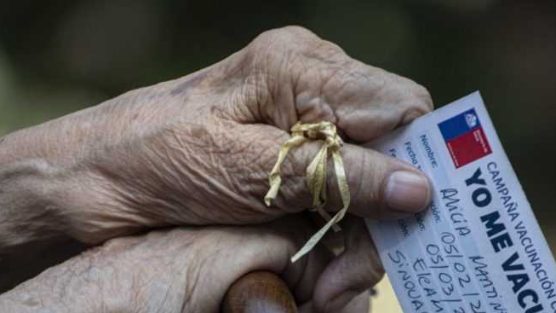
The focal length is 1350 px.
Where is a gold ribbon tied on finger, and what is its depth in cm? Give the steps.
Pixel: (314, 175)
Opposite edges: (312, 123), (314, 246)
Size in the image = √((314 − 312)² + (246 − 123)²) = 123 px
True size ≈ 3.8 cm
Distance = focal length × true size ÷ size in the image = 1350 × 3.8 ÷ 123 = 41.7 cm
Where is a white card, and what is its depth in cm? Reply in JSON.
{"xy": [477, 265], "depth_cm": 41.0}
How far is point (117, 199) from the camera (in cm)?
43.7
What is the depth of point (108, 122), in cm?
43.5
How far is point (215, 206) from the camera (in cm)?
43.4
